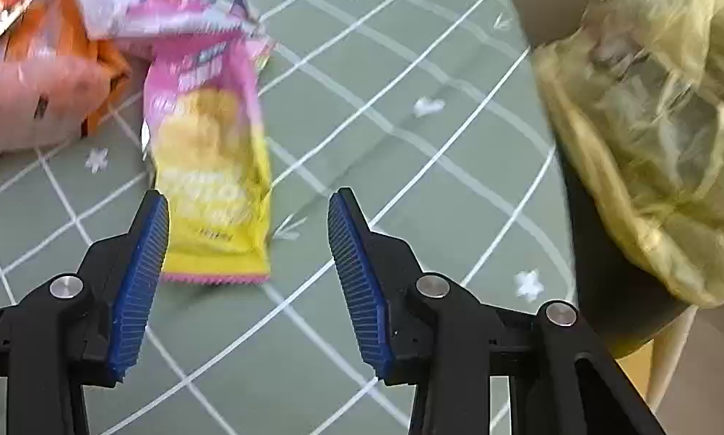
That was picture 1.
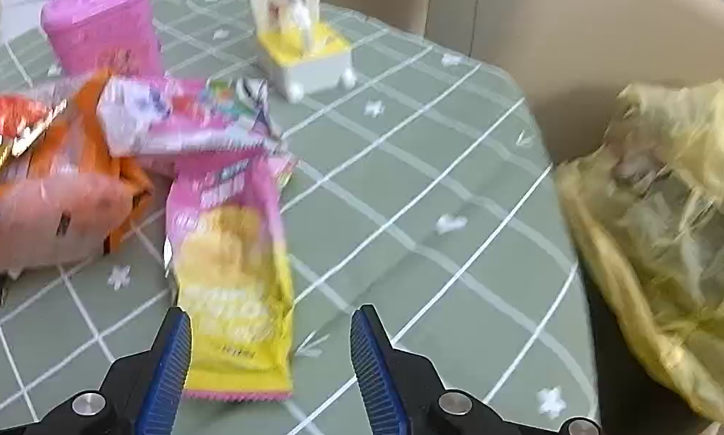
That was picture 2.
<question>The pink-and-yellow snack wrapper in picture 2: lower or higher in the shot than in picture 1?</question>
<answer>Lower.</answer>
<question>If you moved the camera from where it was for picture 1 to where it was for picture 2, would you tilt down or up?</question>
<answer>Up.</answer>
